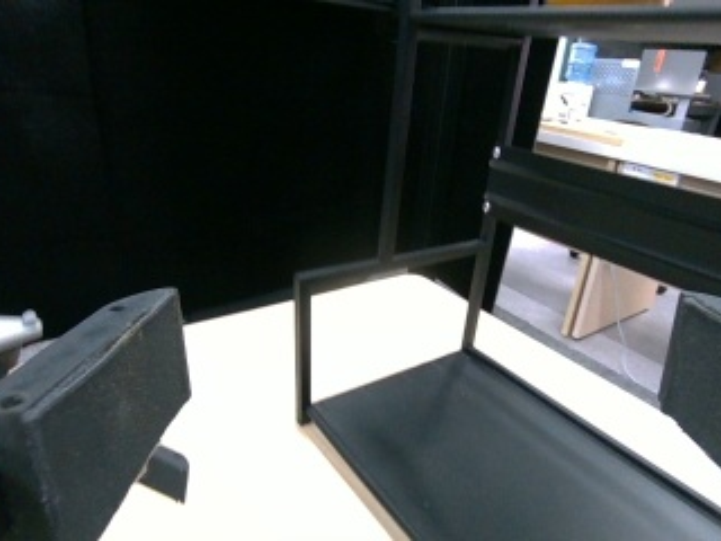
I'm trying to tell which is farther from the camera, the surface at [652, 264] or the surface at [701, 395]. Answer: the surface at [652, 264]
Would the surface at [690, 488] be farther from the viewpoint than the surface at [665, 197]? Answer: yes
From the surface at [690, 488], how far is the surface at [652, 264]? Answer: ~179 millimetres
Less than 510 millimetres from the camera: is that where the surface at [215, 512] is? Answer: yes
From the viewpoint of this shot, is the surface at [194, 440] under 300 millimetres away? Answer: no
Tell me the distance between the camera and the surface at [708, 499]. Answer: ~346 millimetres
